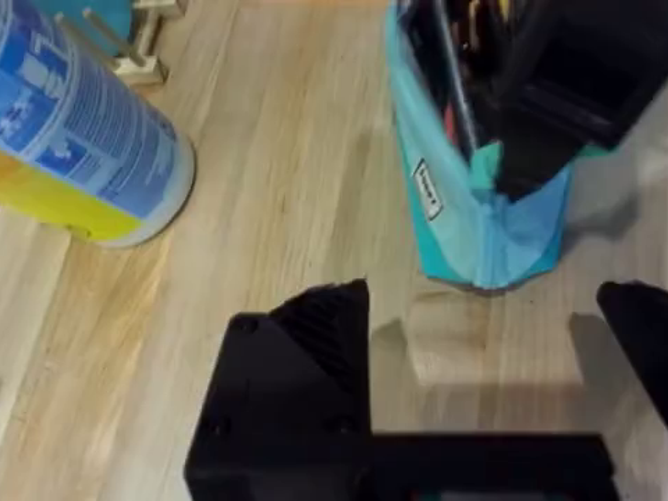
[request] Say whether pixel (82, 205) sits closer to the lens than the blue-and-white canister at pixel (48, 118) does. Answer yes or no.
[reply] no
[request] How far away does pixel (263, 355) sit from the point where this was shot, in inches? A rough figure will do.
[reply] 6 in
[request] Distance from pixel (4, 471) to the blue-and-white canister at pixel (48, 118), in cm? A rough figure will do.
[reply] 25 cm
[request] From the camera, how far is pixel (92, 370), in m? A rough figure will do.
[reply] 0.36 m
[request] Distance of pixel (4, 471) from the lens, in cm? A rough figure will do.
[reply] 36 cm
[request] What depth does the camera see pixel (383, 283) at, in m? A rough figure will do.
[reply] 0.31 m
